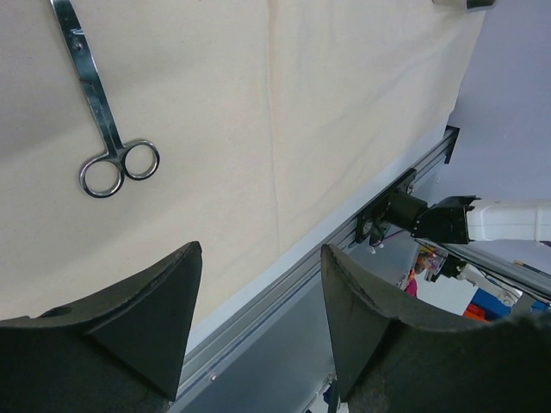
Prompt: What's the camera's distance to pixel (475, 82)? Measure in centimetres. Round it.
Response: about 70 cm

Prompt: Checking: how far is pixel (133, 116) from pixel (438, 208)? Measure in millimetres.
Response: about 490 mm

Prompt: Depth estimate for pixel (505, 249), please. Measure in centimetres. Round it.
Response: about 81 cm

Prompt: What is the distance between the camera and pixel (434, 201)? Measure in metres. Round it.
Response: about 0.90 m

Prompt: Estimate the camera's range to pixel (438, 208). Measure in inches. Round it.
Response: about 21 in

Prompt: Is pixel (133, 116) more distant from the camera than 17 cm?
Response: yes

